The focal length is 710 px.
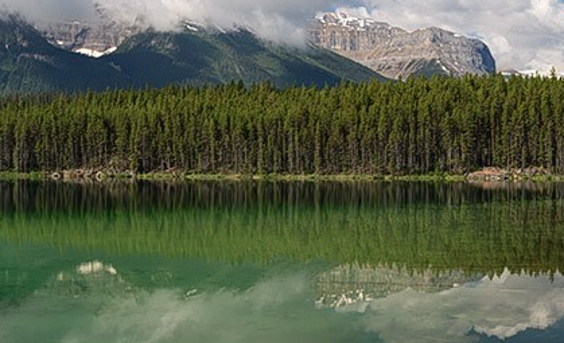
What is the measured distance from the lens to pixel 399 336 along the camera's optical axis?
952 inches

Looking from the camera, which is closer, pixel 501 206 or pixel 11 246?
pixel 11 246

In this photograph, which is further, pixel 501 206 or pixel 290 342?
pixel 501 206

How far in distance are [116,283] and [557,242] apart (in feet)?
95.8

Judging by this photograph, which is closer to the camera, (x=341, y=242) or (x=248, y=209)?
(x=341, y=242)

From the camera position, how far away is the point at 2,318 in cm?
2755

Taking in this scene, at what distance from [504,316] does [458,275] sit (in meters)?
8.86

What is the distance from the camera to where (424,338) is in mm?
24026

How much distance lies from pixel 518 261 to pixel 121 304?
22333mm

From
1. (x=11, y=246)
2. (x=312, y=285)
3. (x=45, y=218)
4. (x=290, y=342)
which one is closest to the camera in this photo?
(x=290, y=342)

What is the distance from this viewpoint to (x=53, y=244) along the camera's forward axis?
163ft

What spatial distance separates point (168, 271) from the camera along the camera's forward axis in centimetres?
3841

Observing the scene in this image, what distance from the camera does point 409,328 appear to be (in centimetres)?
2524

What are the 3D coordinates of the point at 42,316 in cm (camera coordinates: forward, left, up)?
(2778, 942, -570)

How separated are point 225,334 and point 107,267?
54.9ft

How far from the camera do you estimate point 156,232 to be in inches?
2254

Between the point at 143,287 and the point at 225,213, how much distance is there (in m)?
40.2

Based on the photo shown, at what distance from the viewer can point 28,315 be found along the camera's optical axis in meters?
28.1

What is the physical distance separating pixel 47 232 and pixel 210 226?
13389 mm

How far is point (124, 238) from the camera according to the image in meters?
52.8

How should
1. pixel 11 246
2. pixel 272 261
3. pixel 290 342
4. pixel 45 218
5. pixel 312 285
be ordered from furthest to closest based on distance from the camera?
1. pixel 45 218
2. pixel 11 246
3. pixel 272 261
4. pixel 312 285
5. pixel 290 342

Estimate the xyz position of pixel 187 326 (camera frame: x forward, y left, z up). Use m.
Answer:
(26.20, 3.50, -5.71)

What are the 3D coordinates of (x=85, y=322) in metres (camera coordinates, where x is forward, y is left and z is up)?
(26.82, 7.46, -5.70)
